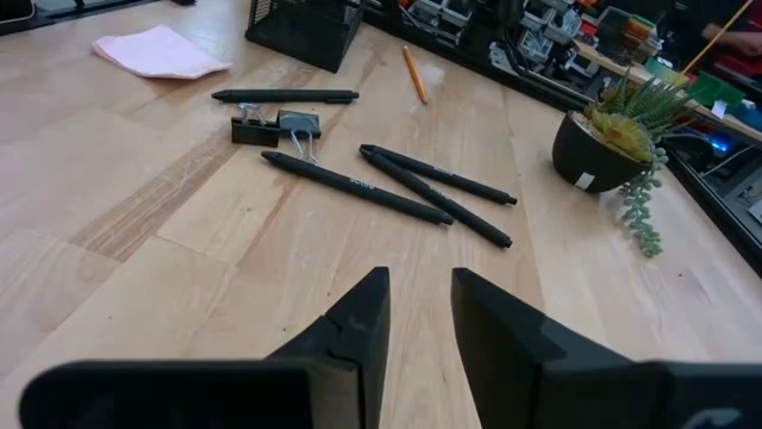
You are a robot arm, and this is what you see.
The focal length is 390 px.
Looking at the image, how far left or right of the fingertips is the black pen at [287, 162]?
7.7 cm to the left, roughly.

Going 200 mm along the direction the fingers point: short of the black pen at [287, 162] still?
No

